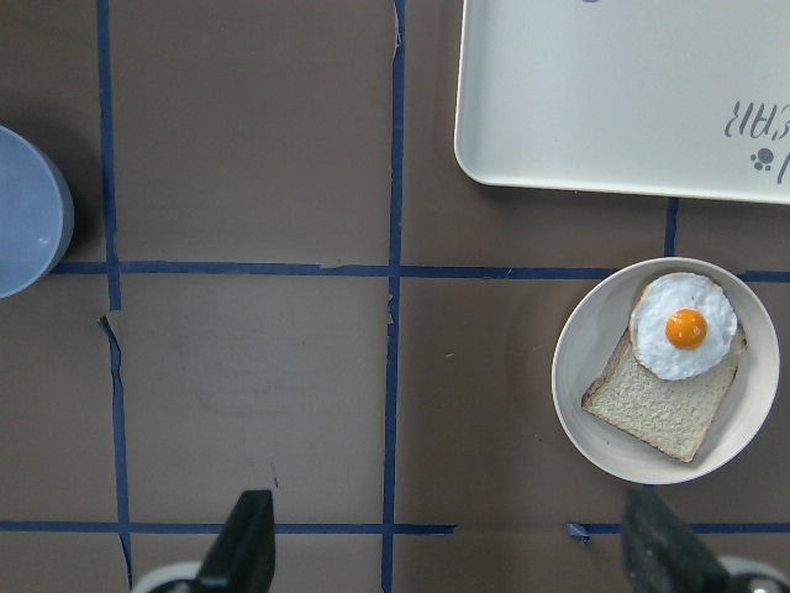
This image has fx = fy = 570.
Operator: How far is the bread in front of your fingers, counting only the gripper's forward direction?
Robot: 333 mm
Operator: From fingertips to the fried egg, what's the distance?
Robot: 389 mm
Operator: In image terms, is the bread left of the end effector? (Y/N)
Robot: N
